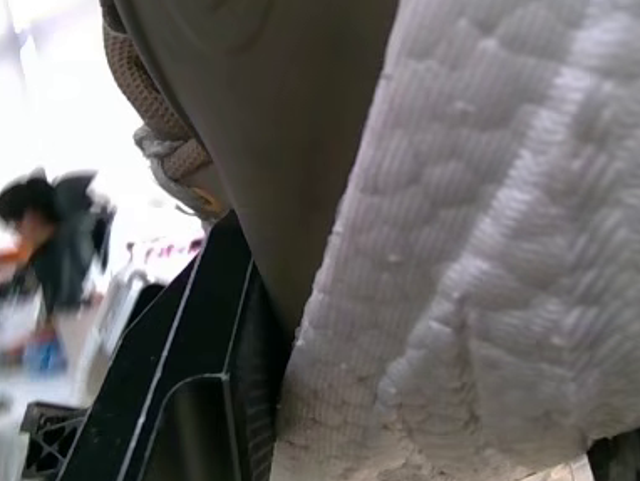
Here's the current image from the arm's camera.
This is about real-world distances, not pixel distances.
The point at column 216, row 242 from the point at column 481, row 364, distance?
It comes to 35 mm.
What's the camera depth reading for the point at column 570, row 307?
Estimated at 60 mm.
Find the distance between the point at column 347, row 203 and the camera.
I'd say 60 mm.
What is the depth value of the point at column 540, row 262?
Estimated at 60 mm.
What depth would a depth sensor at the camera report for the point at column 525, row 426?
It's roughly 65 mm from the lens.
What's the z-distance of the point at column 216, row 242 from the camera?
That's 80 mm.
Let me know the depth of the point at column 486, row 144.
61 mm or so.
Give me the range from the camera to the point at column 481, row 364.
The point at column 481, row 364 sits about 60 mm away.
